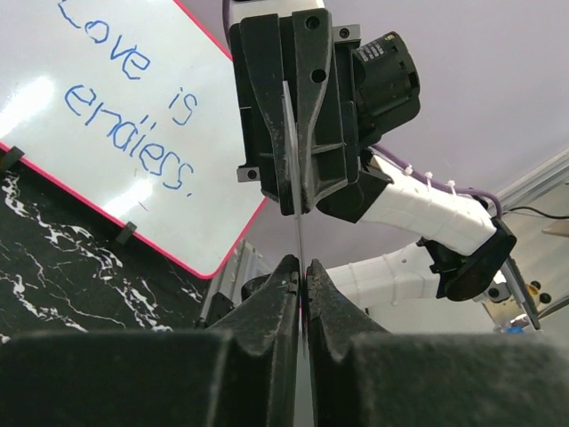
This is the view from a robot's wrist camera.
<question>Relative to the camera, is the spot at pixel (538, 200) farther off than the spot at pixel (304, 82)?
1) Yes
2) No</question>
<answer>1</answer>
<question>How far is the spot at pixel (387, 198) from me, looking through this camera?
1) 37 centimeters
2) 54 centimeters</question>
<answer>1</answer>
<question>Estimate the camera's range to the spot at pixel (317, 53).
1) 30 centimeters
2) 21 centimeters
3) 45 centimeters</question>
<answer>2</answer>
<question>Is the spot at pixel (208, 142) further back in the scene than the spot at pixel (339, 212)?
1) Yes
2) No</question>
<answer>1</answer>
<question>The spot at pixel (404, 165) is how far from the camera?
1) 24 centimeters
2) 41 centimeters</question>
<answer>2</answer>
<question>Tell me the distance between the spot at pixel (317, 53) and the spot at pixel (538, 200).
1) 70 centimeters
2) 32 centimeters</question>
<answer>1</answer>
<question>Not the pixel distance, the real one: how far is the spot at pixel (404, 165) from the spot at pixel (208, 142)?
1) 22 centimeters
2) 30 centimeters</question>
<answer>2</answer>
